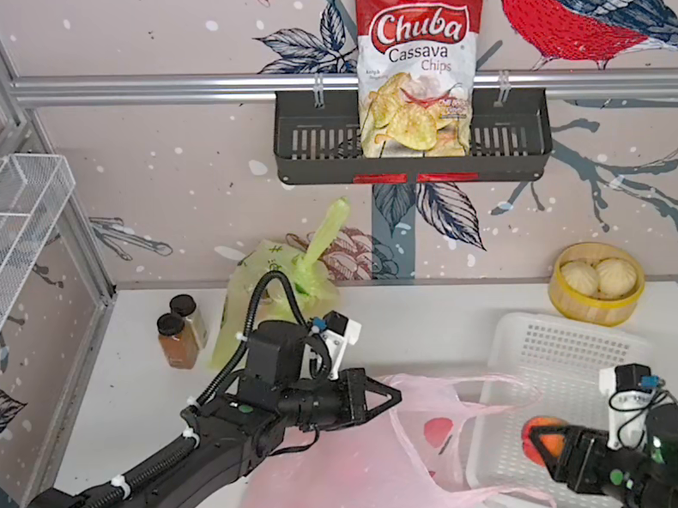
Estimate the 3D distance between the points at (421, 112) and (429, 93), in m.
0.028
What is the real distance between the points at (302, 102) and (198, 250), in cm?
42.2
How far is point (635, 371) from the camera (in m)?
0.660
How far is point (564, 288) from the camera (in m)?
1.153
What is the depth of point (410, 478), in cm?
81.1
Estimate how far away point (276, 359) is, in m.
0.677
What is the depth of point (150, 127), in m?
1.053
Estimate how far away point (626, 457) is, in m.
0.645
